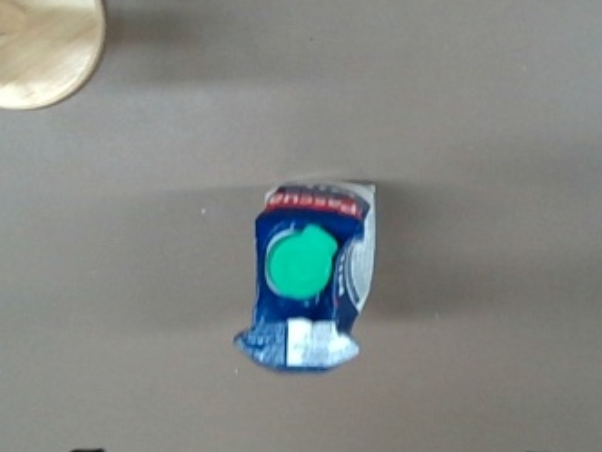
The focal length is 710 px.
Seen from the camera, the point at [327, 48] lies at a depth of 512 mm.
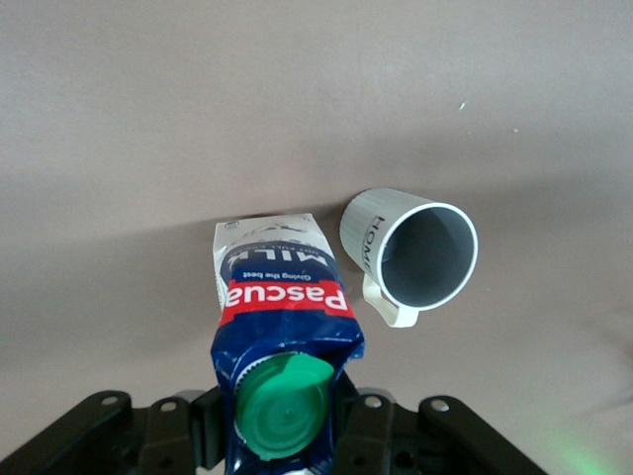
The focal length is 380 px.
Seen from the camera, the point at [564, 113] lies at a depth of 384 mm.
